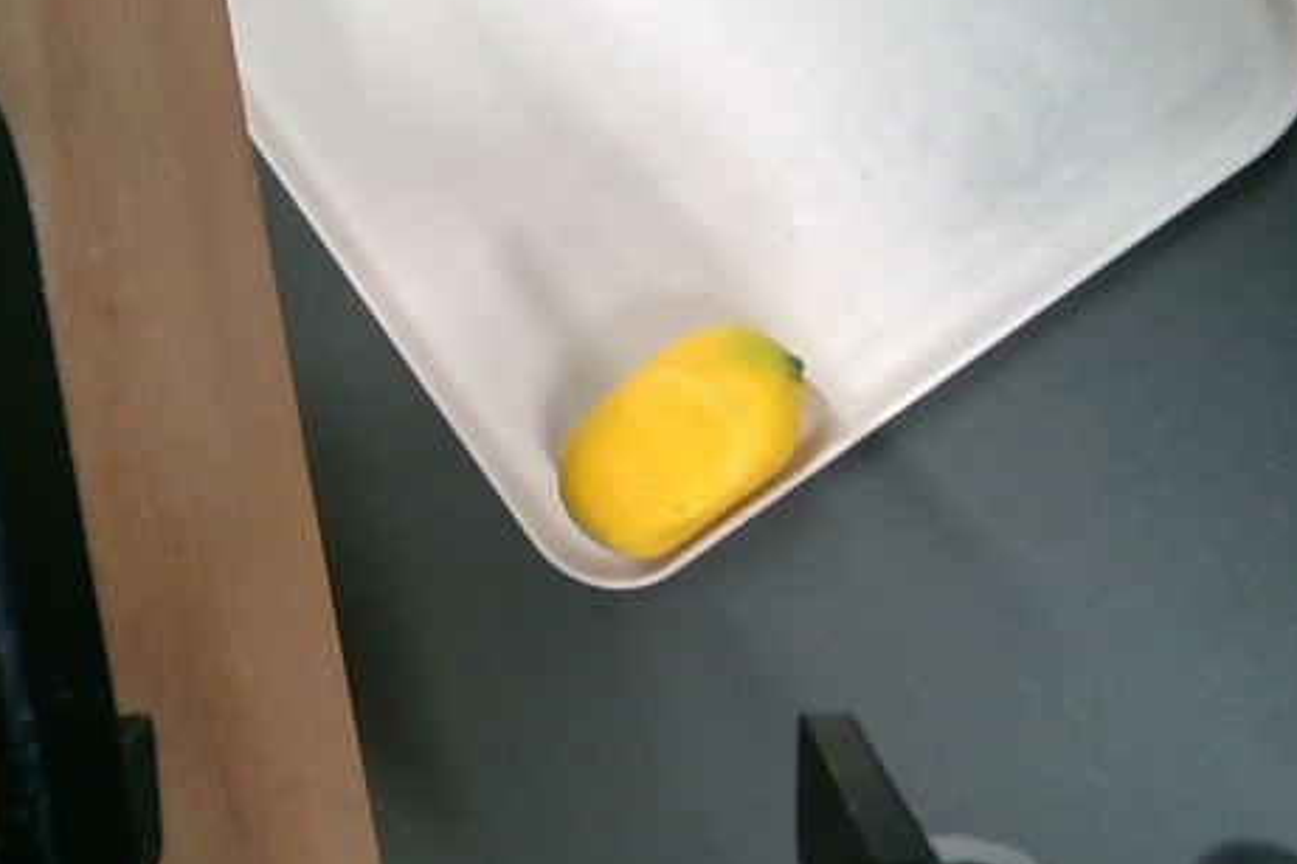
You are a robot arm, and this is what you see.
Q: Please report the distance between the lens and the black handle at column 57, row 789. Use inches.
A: Roughly 4.1 in.
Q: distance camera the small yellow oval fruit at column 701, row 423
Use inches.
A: Roughly 11.9 in.
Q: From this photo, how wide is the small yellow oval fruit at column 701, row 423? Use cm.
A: Roughly 4.6 cm.
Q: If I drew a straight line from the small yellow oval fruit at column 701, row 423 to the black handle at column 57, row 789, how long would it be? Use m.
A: Roughly 0.220 m.
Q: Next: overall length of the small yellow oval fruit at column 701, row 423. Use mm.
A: Roughly 80 mm.
